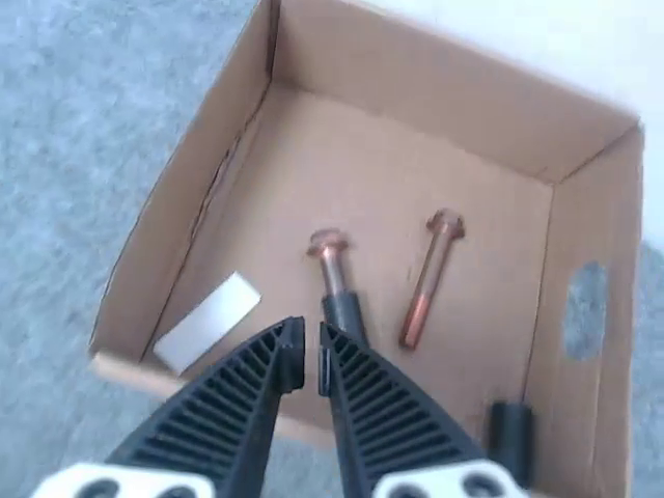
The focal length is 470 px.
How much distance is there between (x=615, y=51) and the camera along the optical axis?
0.744 ft

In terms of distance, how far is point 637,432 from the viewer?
9.69 inches

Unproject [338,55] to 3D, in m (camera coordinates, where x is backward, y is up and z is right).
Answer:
(-0.242, 0.100, -0.002)

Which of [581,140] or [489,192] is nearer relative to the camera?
[581,140]

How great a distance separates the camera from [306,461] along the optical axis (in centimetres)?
20.9

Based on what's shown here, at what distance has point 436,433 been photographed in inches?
3.47

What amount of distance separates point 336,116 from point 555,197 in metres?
0.137

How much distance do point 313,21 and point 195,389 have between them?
19.1 centimetres

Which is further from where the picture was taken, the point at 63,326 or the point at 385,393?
the point at 63,326

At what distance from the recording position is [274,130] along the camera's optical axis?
25.1 centimetres

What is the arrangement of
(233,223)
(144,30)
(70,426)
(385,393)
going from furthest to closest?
(144,30) → (233,223) → (70,426) → (385,393)

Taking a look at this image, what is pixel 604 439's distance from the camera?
0.185m

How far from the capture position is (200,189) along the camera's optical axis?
212 millimetres

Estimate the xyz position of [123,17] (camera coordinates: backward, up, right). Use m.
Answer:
(-0.255, 0.127, -0.119)

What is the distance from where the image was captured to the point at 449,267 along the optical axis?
0.249m

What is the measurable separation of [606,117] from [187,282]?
0.218m

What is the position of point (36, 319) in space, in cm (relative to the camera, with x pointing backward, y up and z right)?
(-20.2, -3.0, -13.1)

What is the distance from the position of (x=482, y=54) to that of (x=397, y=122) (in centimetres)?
6.3

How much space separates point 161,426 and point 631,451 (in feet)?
0.562

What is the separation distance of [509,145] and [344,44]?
107 millimetres

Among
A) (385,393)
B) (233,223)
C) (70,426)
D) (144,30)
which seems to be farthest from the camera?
(144,30)

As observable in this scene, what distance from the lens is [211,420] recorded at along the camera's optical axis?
91 millimetres

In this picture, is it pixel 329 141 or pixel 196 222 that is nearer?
pixel 196 222
